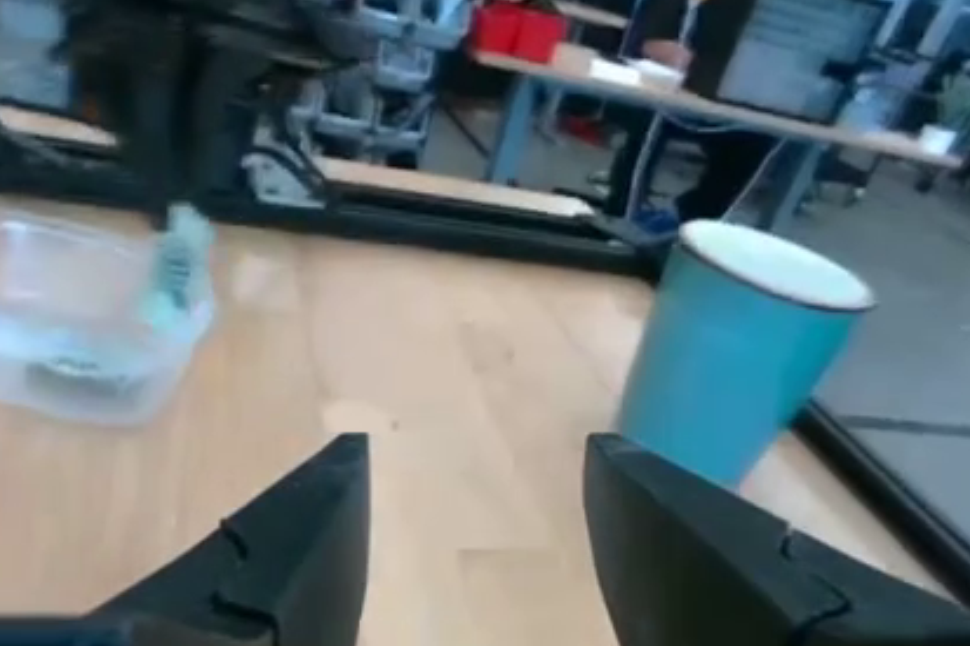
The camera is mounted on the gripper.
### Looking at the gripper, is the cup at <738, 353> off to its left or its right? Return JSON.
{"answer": "right"}

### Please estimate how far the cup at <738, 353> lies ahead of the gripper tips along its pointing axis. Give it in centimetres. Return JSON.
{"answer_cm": 23.6}

